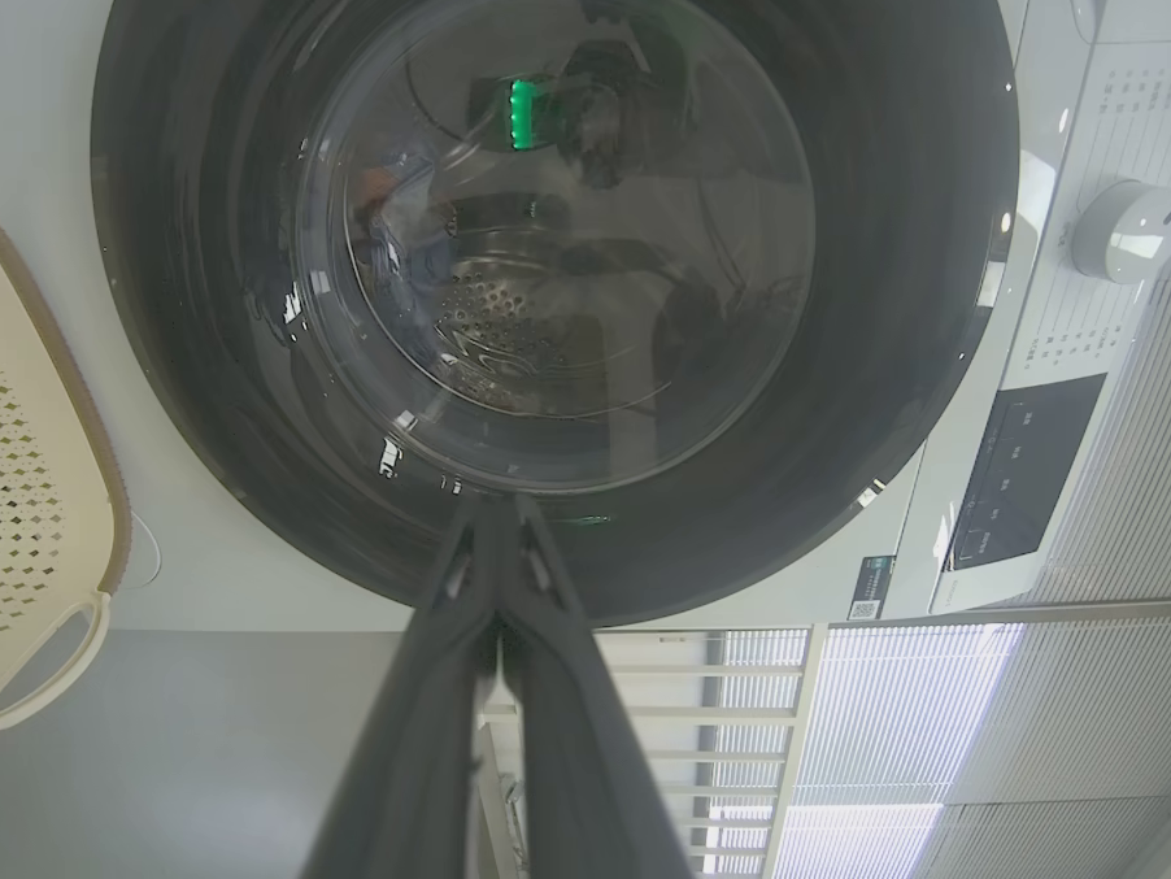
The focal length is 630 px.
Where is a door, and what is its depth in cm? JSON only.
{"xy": [178, 204], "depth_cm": 32.8}
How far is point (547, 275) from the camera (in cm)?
38.6
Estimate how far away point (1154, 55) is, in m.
0.288
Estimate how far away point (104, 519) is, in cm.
44.8
